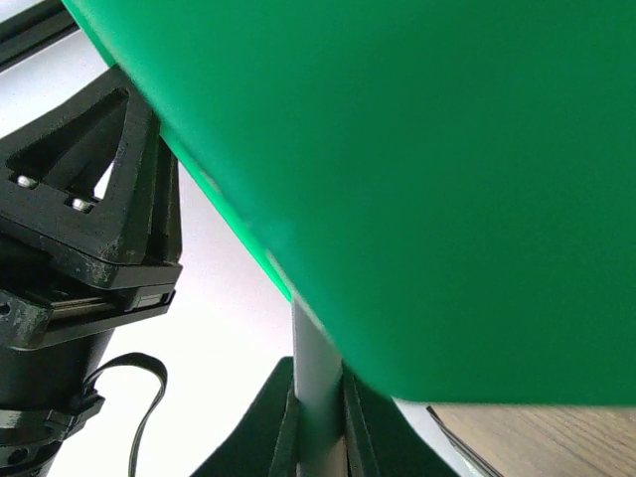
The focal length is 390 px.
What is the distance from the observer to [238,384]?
1.731ft

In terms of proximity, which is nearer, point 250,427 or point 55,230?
point 250,427

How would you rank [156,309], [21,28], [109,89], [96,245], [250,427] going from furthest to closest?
[21,28] > [156,309] > [109,89] > [96,245] > [250,427]

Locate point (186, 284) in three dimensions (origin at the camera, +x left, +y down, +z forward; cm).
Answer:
(17.0, 6.1, 50.7)

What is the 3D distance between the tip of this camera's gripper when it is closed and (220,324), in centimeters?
45.0

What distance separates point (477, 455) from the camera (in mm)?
486

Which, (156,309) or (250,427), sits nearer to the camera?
(250,427)

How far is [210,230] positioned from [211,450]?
0.299m

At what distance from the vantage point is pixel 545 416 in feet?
0.733

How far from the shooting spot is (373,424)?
0.199 ft

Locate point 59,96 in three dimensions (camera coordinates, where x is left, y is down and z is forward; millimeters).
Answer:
(322, -177, 480)

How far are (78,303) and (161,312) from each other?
65 mm

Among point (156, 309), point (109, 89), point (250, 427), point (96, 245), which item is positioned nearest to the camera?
point (250, 427)

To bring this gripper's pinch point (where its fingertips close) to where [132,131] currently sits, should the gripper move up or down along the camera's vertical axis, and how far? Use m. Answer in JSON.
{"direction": "up", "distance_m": 0.074}

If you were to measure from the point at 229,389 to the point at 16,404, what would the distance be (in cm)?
41.9

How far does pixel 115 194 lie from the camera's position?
0.134m

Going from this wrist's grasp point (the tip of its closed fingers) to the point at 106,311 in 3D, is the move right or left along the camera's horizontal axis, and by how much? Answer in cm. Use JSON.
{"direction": "left", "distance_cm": 8.0}

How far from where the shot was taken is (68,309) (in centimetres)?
12.3

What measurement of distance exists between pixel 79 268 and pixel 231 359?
0.429 m

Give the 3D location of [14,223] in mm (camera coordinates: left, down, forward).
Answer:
(99, -5, 125)

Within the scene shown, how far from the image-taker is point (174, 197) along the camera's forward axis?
0.173m

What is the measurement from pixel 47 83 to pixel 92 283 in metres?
0.485

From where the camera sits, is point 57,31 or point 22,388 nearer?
point 22,388

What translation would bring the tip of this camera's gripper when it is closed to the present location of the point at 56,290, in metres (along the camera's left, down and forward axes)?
(0.087, -0.017, 0.031)

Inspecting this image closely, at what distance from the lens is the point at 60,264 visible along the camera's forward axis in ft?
0.411

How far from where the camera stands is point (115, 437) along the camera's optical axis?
1.613ft

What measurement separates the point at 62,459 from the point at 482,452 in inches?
20.14
